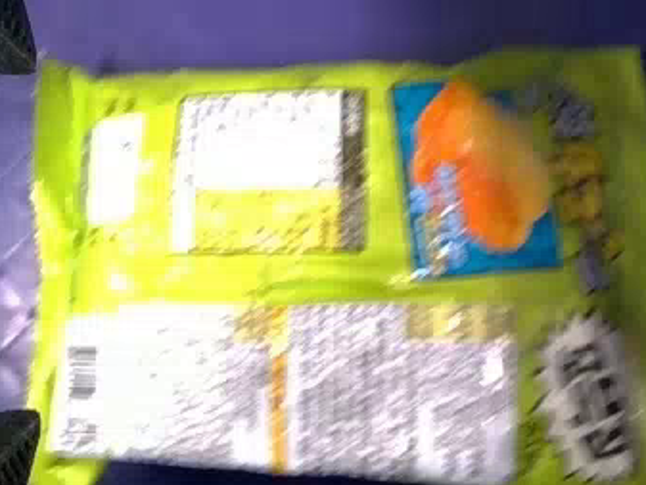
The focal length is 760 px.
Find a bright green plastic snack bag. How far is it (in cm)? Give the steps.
Location: (353, 271)
Opposite edges: (371, 64), (371, 478)
Size in the image = 478 − 64 = 414 px
Actual size ≈ 13.8 cm
Distance = focal length × actual size ÷ size in the image = 760 × 13.8 ÷ 414 = 25.3 cm
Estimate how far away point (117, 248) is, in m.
0.260
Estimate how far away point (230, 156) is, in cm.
25.7
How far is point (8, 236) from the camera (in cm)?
32.3
